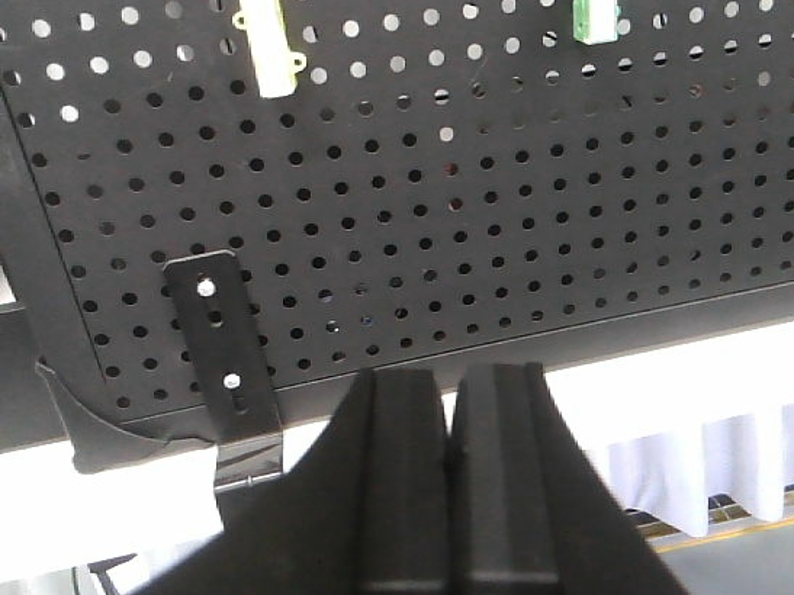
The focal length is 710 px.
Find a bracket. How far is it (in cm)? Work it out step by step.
Pixel: (221, 338)
Edge pixels: (198, 254), (254, 476)
Apparent size = sqrt((254 - 198)^2 + (476 - 254)^2) = 229 px
Physical size: about 9.9 cm
Depth = focal length * physical size / apparent size = 710 * 9.9 / 229 = 30.7 cm
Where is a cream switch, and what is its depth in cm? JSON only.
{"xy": [270, 42], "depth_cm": 26.4}
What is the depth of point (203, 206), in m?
0.296
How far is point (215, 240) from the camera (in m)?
0.301
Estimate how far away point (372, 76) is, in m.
0.289
